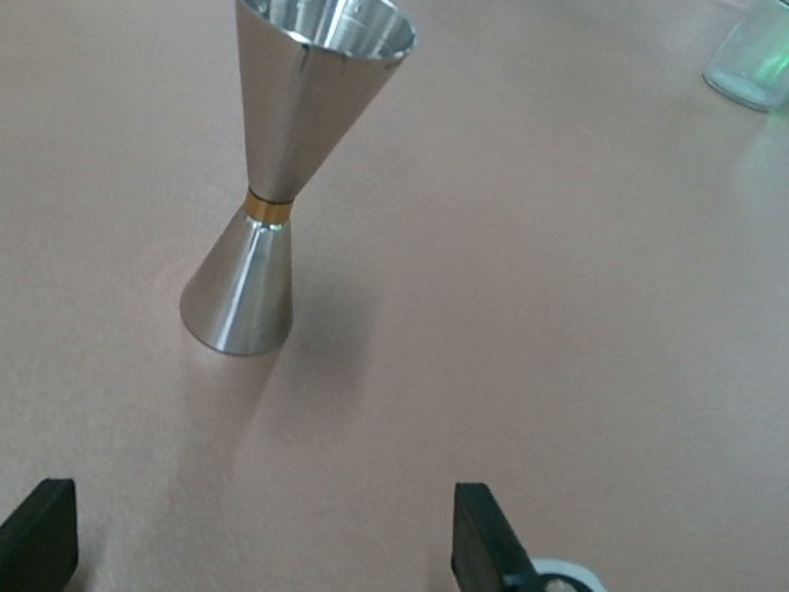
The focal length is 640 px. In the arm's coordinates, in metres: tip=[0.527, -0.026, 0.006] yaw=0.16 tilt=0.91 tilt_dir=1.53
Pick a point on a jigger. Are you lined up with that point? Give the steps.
Jigger: pixel (286, 179)
Where the gripper would land, going straight down: (256, 521)
Offset right in the picture ≈ -0.006 m, after correcting for the viewing angle (in raw pixels, the point is right of the landing spot)
Offset up in the picture ≈ 0.067 m
Picture right, in the arm's axes = (cos(yaw), sin(yaw)) = (cos(0.16), sin(0.16)) = (0.987, 0.159)
Picture up, in the arm's axes = (-sin(yaw), cos(yaw)) = (-0.159, 0.987)
Move = offset right * picture right + offset up * picture up = -0.006 * (0.987, 0.159) + 0.067 * (-0.159, 0.987) = (-0.017, 0.065) m
New position = tip + move = (0.527, -0.026) + (-0.017, 0.065) = (0.510, 0.039) m
Length of the move = sqrt((-0.017)^2 + 0.065^2) = 0.067 m
Lined up (within 0.02 m)? 0.067 >= 0.02, so no
